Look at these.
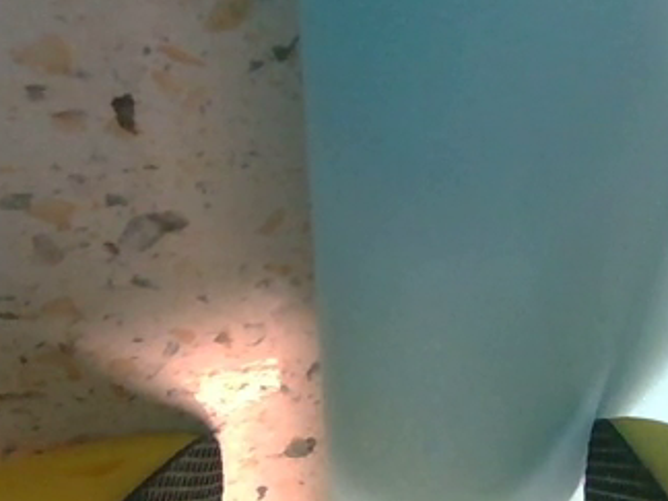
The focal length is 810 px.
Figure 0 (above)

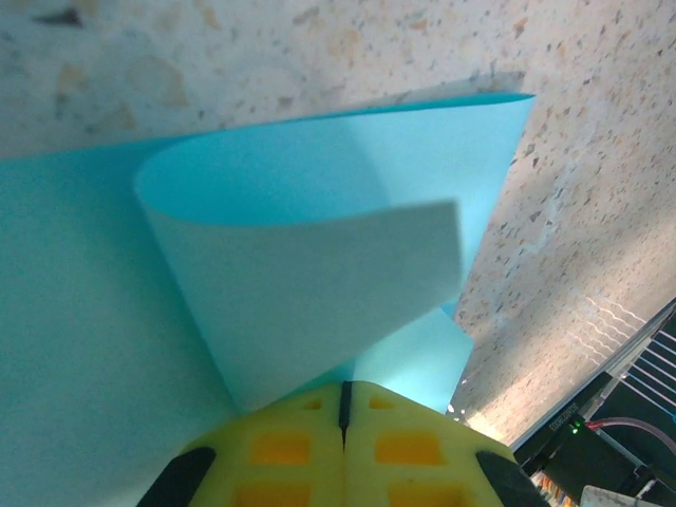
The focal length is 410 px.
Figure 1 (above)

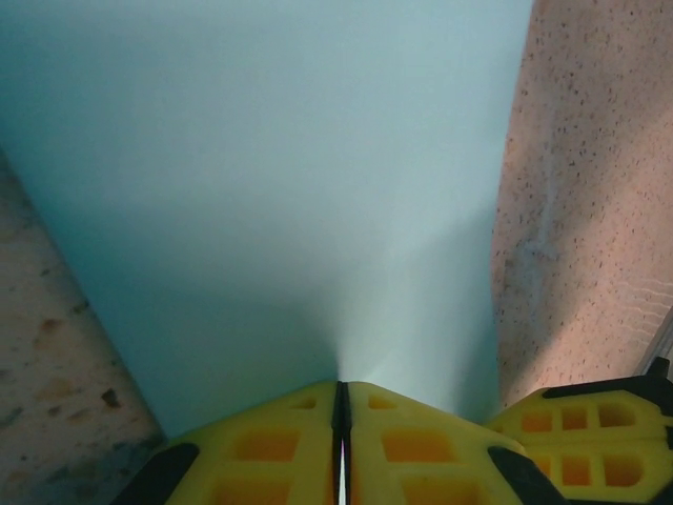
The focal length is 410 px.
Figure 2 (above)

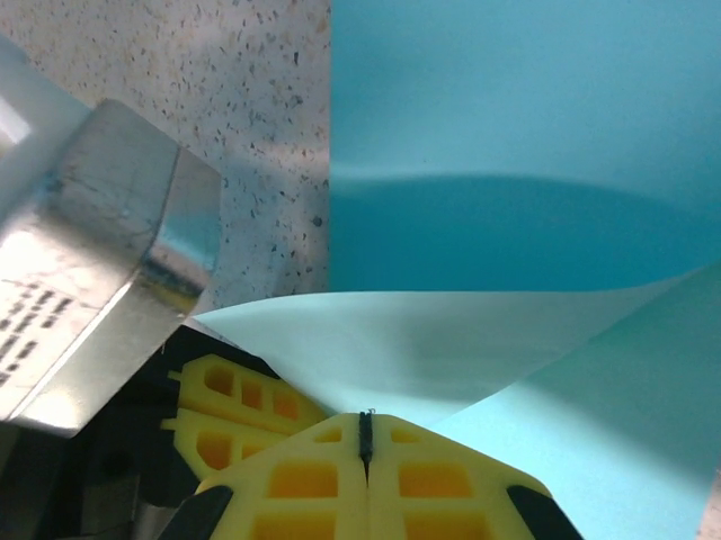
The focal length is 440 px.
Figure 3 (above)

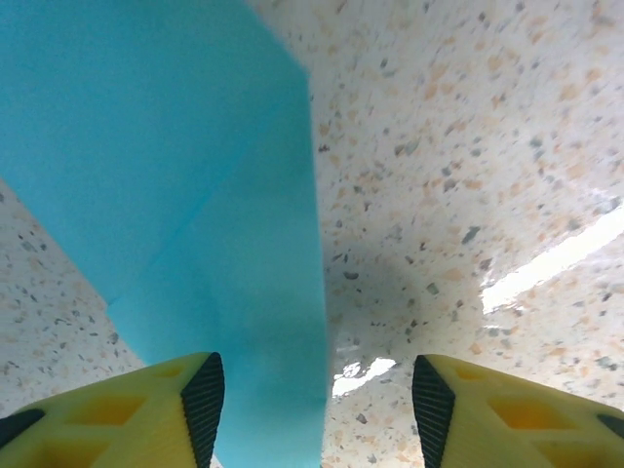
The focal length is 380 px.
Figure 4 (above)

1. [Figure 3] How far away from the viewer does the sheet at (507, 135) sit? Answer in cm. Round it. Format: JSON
{"value_cm": 10}
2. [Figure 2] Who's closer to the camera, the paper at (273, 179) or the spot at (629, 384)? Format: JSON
{"value": "paper at (273, 179)"}
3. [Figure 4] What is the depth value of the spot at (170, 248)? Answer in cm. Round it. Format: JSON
{"value_cm": 12}
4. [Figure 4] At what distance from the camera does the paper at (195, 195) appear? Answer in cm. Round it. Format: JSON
{"value_cm": 11}
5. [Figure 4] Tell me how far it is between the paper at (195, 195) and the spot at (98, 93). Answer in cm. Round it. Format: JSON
{"value_cm": 4}
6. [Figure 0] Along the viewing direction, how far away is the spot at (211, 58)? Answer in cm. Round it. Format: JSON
{"value_cm": 7}
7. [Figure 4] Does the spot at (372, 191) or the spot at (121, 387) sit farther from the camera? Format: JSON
{"value": "spot at (372, 191)"}
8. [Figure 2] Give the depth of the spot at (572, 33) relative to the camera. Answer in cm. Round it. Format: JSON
{"value_cm": 14}
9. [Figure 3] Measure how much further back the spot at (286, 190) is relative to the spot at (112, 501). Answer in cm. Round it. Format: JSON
{"value_cm": 5}
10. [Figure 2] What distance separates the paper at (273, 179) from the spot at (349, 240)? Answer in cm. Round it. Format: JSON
{"value_cm": 2}
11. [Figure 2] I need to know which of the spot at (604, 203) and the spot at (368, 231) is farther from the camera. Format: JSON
{"value": "spot at (604, 203)"}
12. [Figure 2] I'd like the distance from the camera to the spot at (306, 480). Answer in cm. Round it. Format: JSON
{"value_cm": 6}
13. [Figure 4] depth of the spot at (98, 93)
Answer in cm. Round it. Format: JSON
{"value_cm": 11}
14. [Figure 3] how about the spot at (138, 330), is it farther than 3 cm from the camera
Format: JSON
{"value": true}
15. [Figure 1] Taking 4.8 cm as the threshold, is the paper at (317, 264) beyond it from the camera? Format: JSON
{"value": true}
